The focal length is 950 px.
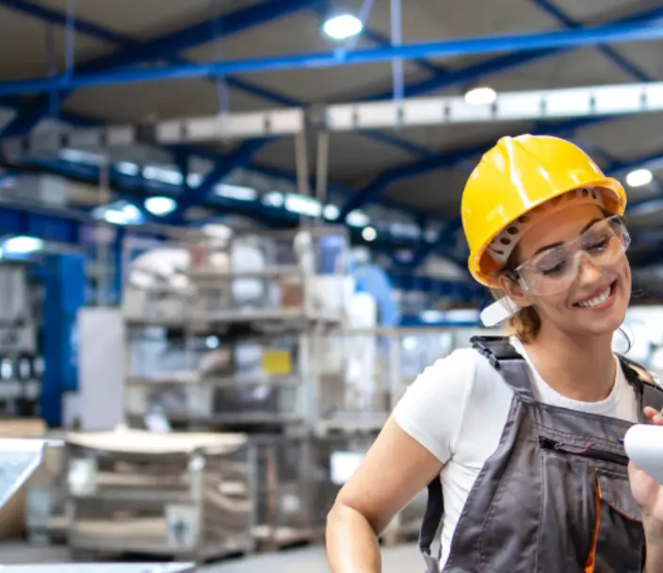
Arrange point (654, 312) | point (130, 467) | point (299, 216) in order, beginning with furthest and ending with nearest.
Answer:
point (299, 216), point (130, 467), point (654, 312)

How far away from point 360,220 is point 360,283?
20.5ft

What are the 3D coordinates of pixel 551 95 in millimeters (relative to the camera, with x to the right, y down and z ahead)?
(1455, -1262, 6297)

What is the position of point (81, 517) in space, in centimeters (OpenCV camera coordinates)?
(-170, 157, 646)

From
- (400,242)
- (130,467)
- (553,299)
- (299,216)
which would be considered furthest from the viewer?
(400,242)

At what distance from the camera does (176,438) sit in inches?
253

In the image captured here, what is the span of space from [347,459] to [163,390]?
4.97 ft

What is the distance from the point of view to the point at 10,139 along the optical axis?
902 centimetres

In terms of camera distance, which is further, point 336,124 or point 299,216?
point 299,216

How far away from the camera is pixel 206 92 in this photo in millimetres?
10367

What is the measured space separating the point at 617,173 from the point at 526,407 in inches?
492

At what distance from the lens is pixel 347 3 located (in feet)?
26.8

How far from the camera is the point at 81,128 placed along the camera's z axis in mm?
9945

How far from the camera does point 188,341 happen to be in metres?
7.16

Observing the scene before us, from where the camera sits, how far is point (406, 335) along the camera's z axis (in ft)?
23.3

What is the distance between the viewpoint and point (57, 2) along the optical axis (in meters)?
7.99

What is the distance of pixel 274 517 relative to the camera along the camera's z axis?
6.82 m

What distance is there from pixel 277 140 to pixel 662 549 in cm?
1139

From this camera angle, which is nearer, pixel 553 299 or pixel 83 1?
pixel 553 299

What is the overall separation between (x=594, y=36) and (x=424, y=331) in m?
2.50

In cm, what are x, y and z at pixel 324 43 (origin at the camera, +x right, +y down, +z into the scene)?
(-7, -230, 901)

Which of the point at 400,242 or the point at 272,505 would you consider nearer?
the point at 272,505

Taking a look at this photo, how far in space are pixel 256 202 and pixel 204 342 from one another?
679 centimetres
